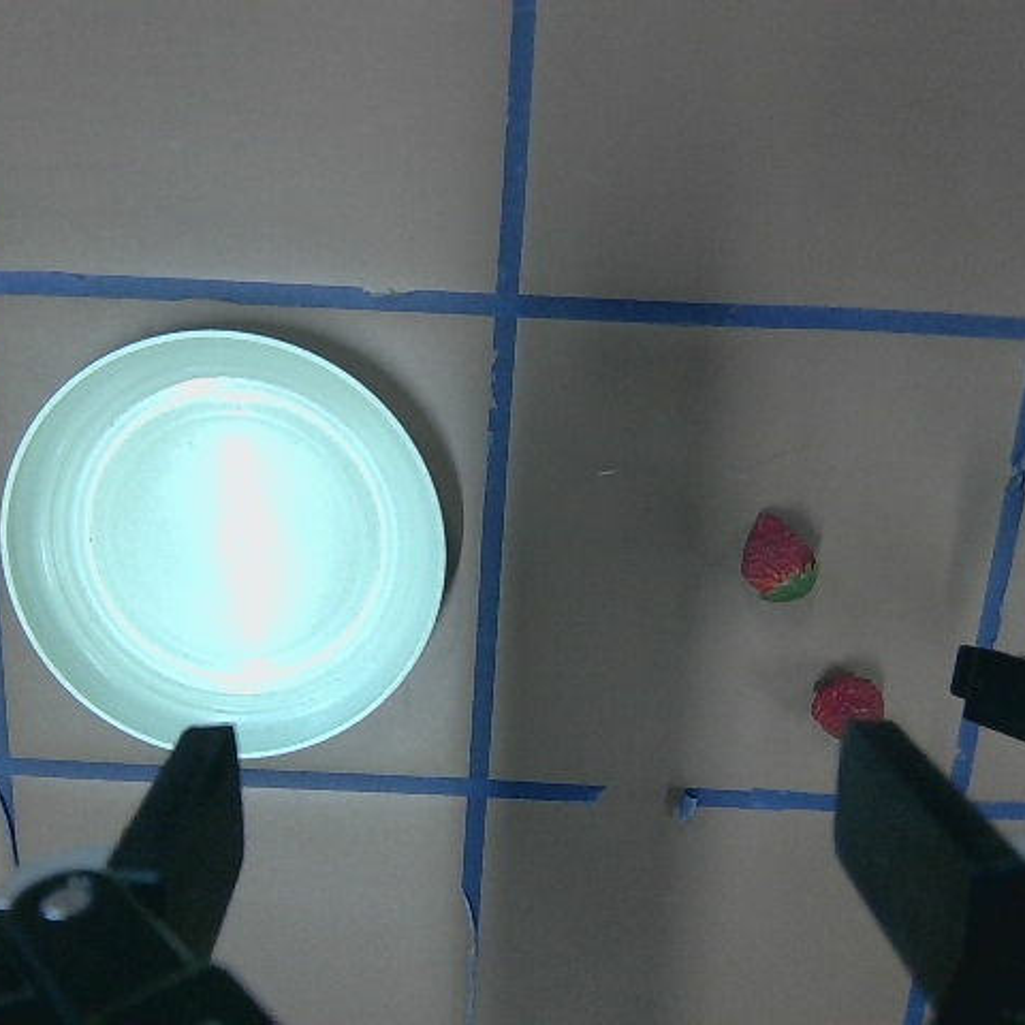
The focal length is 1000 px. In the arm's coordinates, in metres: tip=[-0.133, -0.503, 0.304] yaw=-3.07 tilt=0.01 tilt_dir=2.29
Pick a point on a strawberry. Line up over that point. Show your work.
Strawberry: pixel (778, 560)
Where the gripper would land: (500, 450)
Error right in the picture ≈ 0.122 m
Error up in the picture ≈ -0.048 m
Picture right, in the arm's axes = (cos(yaw), sin(yaw)) = (cos(-3.07), sin(-3.07)) = (-0.997, -0.072)
Picture up, in the arm's axes = (-sin(yaw), cos(yaw)) = (0.072, -0.997)
Move = error right × picture right + error up × picture up = 0.122 × (-0.997, -0.072) + (-0.048) × (0.072, -0.997) = (-0.125, 0.039) m
New position = tip + move = (-0.133, -0.503) + (-0.125, 0.039) = (-0.258, -0.464) m
Distance to move = √((-0.125)² + 0.039²) = 0.131 m
Lined up before the move (within 0.02 m)? 0.131 ≥ 0.02, so no
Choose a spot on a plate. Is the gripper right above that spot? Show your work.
Plate: pixel (223, 522)
Where the gripper would land: (500, 450)
Error right in the picture ≈ -0.129 m
Error up in the picture ≈ -0.032 m
Picture right, in the arm's axes = (cos(yaw), sin(yaw)) = (cos(-3.07), sin(-3.07)) = (-0.997, -0.072)
Picture up, in the arm's axes = (-sin(yaw), cos(yaw)) = (0.072, -0.997)
Move = error right × picture right + error up × picture up = -0.129 × (-0.997, -0.072) + (-0.032) × (0.072, -0.997) = (0.126, 0.041) m
New position = tip + move = (-0.133, -0.503) + (0.126, 0.041) = (-0.007, -0.462) m
Distance to move = √(0.126² + 0.041²) = 0.133 m
Lined up (within 0.02 m)? 0.133 ≥ 0.02, so no
